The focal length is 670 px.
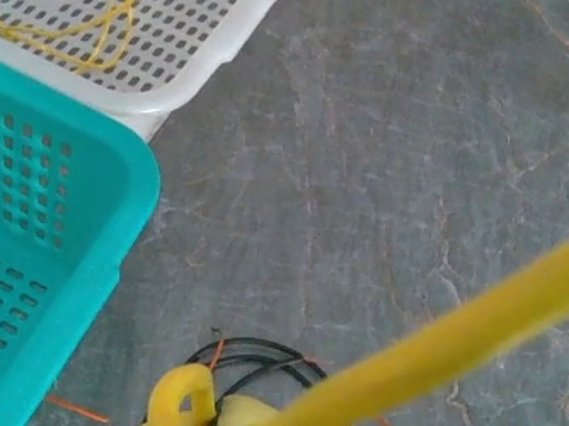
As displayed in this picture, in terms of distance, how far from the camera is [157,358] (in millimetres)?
350

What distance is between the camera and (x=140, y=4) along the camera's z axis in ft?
1.544

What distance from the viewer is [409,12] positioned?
0.540 metres

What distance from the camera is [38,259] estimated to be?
35.5cm

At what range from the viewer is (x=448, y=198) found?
17.71 inches

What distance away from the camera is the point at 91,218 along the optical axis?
12.60 inches

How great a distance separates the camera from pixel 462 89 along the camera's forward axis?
506 millimetres

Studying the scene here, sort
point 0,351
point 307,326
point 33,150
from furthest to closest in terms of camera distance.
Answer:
point 307,326 > point 0,351 > point 33,150

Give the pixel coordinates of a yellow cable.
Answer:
(559,276)

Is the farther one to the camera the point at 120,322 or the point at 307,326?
the point at 307,326

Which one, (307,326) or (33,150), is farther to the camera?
(307,326)

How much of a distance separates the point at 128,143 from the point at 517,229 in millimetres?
273

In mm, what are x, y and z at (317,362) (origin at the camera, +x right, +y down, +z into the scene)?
(17, 81, 370)

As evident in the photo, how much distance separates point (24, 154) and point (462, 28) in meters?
0.371

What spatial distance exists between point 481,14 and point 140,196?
388 mm

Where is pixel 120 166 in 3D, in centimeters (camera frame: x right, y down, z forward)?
(-7.2, -2.0, 28.7)

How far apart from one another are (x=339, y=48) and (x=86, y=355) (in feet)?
0.955

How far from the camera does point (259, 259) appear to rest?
39.5 cm
